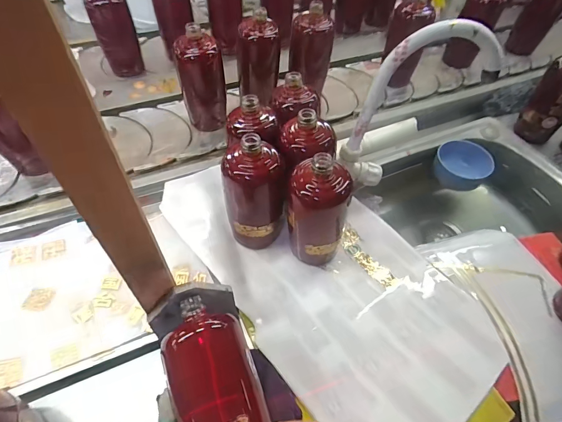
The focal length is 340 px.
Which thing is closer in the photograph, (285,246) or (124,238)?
(124,238)

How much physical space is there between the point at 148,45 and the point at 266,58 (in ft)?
1.31

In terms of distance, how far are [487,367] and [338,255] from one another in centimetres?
24.0

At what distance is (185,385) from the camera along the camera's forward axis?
32.7 centimetres

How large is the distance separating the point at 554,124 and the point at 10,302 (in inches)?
39.46

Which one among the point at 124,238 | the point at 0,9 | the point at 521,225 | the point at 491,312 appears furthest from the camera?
the point at 521,225

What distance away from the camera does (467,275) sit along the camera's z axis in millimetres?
530

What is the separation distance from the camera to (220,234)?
21.45 inches

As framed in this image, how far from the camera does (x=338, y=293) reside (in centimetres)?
50.1

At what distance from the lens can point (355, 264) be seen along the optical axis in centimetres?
53.2

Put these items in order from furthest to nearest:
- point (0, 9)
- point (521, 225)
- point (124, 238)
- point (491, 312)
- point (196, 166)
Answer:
point (521, 225)
point (196, 166)
point (491, 312)
point (124, 238)
point (0, 9)

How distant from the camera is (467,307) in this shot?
495 millimetres

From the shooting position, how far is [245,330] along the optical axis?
1.541 feet

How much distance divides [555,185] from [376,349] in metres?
0.54

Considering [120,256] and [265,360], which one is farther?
[265,360]

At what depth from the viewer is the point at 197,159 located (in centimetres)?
63.6

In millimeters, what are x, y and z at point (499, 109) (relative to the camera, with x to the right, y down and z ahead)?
(505, -234, 794)

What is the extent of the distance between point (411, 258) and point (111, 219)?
0.43m

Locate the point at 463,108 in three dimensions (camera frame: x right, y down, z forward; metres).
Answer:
(0.387, -0.218, 0.731)

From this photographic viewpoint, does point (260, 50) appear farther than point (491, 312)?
Yes

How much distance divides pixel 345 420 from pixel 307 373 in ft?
0.22

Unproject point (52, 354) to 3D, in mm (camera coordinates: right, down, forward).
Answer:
(-293, 184, 442)

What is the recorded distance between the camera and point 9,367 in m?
0.43
